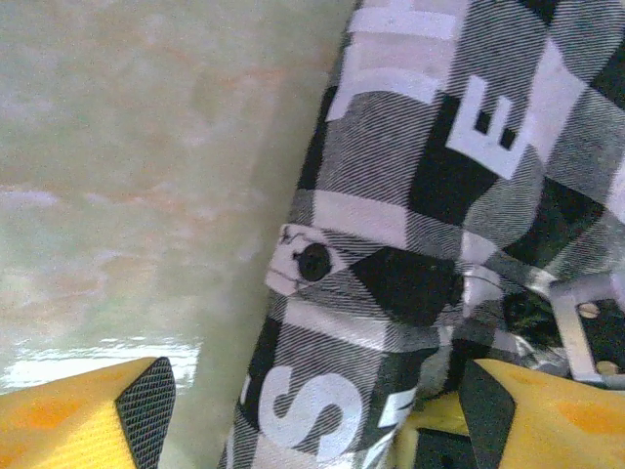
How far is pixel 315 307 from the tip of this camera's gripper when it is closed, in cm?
3.6

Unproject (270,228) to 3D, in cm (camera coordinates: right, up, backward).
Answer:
(-1.9, 0.3, -17.3)

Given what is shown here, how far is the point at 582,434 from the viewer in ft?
0.192

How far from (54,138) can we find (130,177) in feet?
0.091

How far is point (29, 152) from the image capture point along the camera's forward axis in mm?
134

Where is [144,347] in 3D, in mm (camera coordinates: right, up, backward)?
(-71, -47, -160)

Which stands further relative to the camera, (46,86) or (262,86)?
(262,86)

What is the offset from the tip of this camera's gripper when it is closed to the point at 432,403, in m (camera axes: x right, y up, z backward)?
(0.048, -0.039, -0.061)

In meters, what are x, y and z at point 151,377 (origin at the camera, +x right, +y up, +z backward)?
(-0.037, -0.033, -0.087)

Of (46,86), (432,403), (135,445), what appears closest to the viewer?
(135,445)

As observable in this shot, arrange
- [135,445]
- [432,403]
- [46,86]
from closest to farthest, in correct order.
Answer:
[135,445], [46,86], [432,403]

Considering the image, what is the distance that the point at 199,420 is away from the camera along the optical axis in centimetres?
17.5

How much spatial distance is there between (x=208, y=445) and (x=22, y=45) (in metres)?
0.177

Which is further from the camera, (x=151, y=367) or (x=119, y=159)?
(x=119, y=159)

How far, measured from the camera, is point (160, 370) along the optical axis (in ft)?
0.305

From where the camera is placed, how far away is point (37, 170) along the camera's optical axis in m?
0.136

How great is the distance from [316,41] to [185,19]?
5.5 cm

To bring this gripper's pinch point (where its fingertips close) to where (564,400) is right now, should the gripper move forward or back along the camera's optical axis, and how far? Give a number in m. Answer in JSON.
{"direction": "back", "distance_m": 0.026}

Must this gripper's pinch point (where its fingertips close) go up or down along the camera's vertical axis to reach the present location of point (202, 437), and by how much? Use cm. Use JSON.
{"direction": "down", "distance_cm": 6.4}

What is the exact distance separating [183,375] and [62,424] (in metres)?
0.113

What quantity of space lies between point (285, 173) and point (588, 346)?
0.130m

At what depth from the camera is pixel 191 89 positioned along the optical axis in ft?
0.496

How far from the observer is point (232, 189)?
164mm

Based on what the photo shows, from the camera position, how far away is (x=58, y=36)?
0.432 feet

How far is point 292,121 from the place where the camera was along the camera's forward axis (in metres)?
0.169

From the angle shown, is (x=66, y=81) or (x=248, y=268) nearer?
(x=66, y=81)

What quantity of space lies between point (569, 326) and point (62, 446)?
0.476ft
